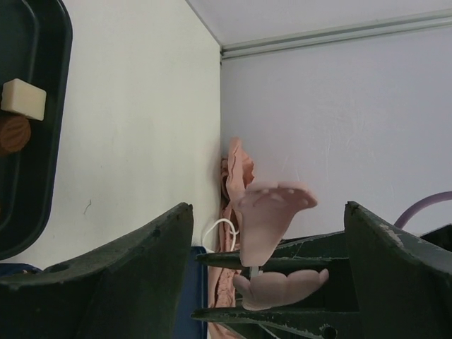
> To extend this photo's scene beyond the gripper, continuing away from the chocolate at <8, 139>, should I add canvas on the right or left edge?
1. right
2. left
1
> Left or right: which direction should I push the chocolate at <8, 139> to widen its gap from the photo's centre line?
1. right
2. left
2
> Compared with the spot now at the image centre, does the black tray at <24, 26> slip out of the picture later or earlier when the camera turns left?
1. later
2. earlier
1
